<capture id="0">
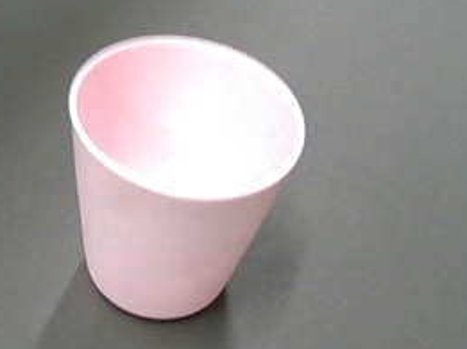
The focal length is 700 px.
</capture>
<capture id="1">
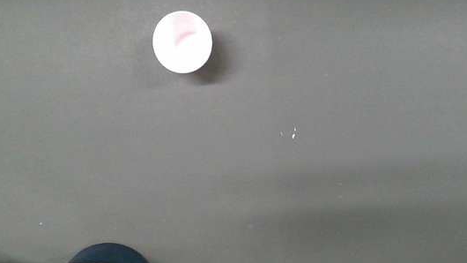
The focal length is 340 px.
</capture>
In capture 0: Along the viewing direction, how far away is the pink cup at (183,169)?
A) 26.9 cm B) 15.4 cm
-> A
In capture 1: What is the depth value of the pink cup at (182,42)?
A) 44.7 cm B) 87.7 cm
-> A
